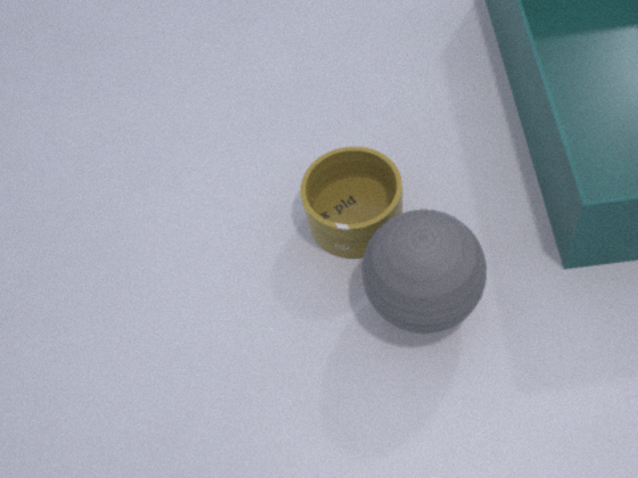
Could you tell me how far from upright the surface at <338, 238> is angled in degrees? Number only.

1

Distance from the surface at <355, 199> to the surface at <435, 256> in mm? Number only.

75

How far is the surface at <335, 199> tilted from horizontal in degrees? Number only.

0

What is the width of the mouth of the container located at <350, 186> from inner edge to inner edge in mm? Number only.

38

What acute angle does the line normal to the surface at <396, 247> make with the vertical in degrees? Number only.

25

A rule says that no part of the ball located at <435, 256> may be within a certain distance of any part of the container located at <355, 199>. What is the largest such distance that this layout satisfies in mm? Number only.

5

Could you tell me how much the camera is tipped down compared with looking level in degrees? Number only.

57

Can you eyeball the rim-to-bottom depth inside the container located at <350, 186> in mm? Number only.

18

